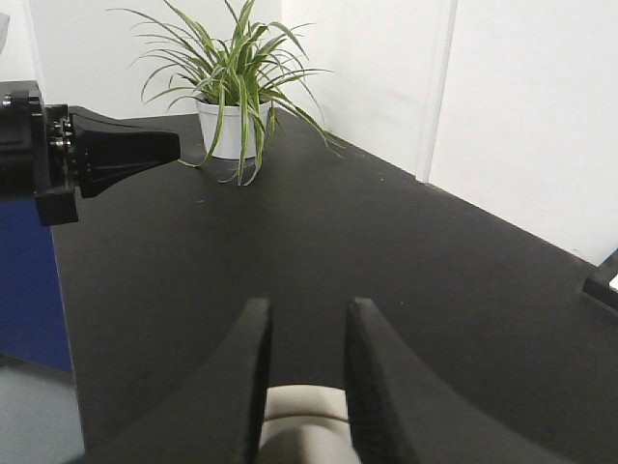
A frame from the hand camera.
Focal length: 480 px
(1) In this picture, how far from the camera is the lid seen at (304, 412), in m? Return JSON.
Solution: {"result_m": 0.206}
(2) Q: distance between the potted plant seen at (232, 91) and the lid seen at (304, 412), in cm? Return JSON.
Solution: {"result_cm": 93.5}
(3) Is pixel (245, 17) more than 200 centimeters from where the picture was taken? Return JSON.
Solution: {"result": false}
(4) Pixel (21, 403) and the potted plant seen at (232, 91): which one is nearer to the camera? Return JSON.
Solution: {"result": "potted plant seen at (232, 91)"}
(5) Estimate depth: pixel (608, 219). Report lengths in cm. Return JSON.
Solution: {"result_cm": 73.9}
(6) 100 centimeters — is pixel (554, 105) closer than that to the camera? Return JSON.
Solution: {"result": true}
